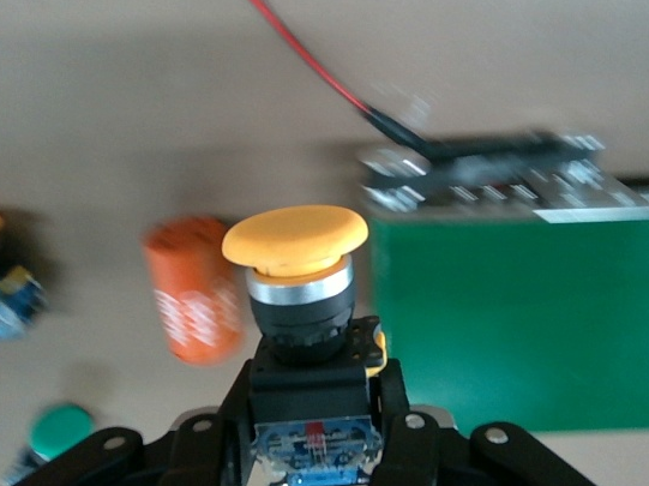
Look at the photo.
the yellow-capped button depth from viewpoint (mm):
118
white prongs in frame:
False
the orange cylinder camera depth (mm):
261
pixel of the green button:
column 60, row 430
